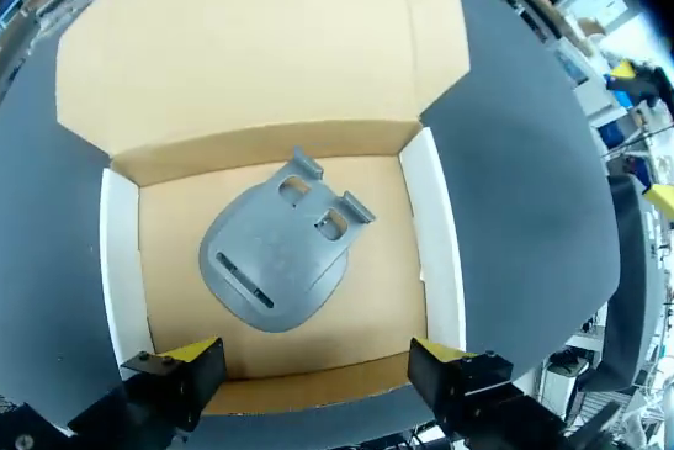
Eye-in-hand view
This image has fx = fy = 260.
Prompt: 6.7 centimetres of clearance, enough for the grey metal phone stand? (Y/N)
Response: N

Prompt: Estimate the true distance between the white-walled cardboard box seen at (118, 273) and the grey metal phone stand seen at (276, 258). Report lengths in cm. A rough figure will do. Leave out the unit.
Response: 10

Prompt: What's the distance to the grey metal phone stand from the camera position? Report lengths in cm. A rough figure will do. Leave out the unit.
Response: 15

